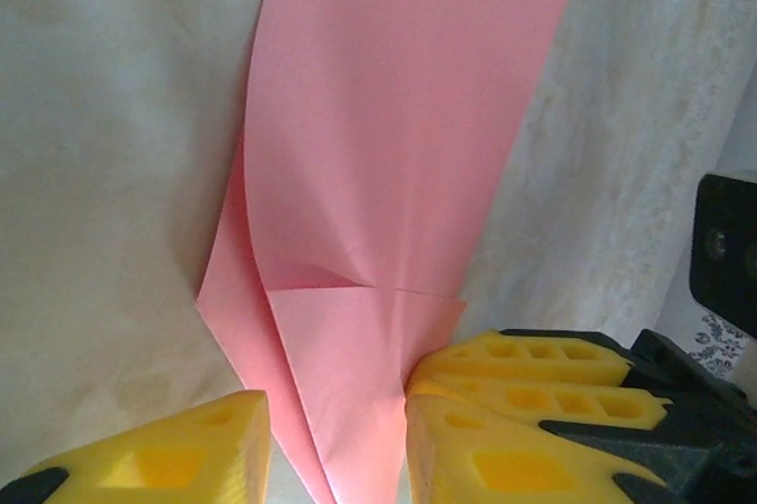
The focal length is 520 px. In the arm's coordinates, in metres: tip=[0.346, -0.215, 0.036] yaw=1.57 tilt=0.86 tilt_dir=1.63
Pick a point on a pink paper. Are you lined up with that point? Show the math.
Pink paper: at (410, 20)
Going straight down, the gripper lands at: (263, 370)
Gap right in the picture ≈ 0.043 m
Gap up in the picture ≈ 0.065 m
Picture right, in the arm's axes = (cos(yaw), sin(yaw)) = (cos(1.57), sin(1.57)) = (0.001, 1.000)
Picture up, in the arm's axes = (-sin(yaw), cos(yaw)) = (-1.000, 0.001)
Move = gap right × picture right + gap up × picture up = 0.043 × (0.001, 1.000) + 0.065 × (-1.000, 0.001) = (-0.065, 0.043) m
Goal = tip + move = (0.346, -0.215) + (-0.065, 0.043) = (0.281, -0.172) m
Distance to move = √((-0.065)² + 0.043²) = 0.078 m
Lined up (within 0.02 m)? 0.078 ≥ 0.02, so no
